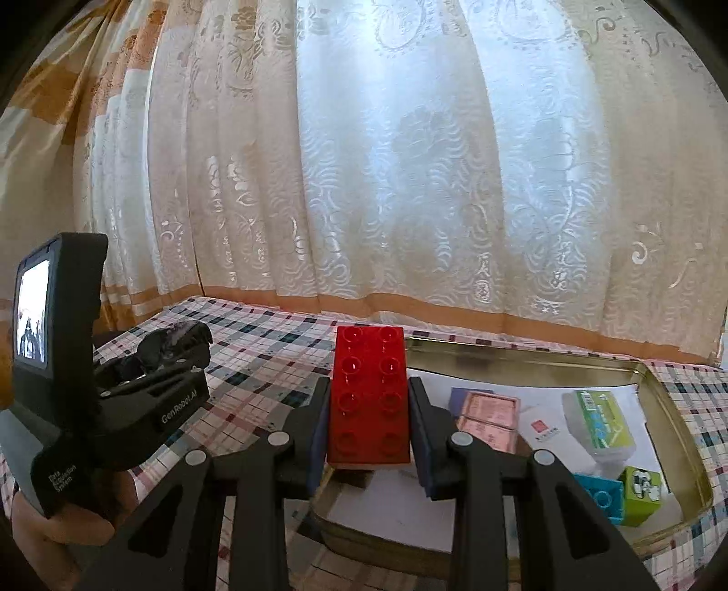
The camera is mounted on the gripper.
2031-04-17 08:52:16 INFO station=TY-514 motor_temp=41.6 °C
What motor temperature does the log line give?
41.6 °C
Could you work out the distance between the shallow gold metal tray @ (523, 358) and the red studded brick @ (370, 399)?
8.1 inches.
Need depth of the pink block @ (490, 420) from the camera.
6.6 inches.
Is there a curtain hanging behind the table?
Yes, a patterned curtain hangs behind the table.
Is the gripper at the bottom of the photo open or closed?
It is closed on a red brick, with a jaw on each side of it.
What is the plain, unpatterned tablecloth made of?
The tablecloth isn't plain; it's checked.
